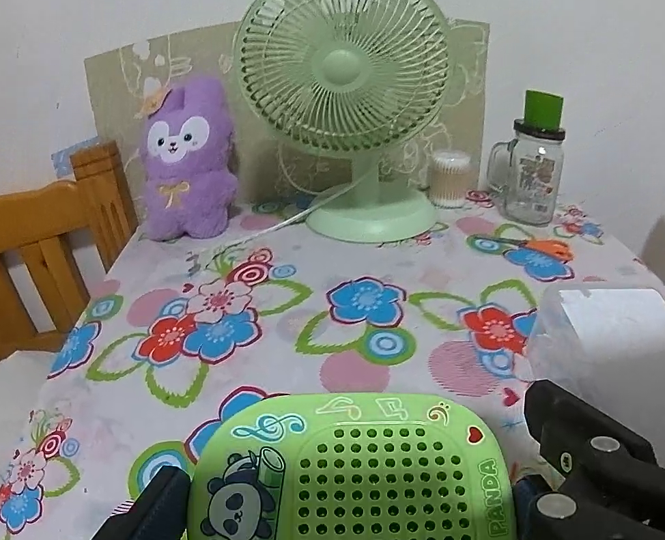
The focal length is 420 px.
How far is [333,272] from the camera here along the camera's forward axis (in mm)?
448

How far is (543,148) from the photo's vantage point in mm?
492

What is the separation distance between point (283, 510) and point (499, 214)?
22.03 inches

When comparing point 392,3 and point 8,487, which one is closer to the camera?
point 8,487

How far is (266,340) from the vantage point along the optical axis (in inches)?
14.06

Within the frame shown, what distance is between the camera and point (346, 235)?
50.9 centimetres

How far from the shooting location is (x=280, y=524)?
93 millimetres

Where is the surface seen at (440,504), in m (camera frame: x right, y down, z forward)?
(0.029, 0.061, 0.096)

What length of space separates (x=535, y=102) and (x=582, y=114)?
22.4 cm

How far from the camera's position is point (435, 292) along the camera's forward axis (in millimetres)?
407

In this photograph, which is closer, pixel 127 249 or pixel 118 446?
pixel 118 446

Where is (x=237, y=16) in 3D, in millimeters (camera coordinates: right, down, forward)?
(-134, -366, 507)

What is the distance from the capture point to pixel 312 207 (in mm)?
547

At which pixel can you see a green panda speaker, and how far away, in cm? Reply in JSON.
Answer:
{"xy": [352, 515], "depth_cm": 9.5}

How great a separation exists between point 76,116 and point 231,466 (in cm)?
64.6

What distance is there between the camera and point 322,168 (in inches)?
25.04

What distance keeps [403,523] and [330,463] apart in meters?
0.026
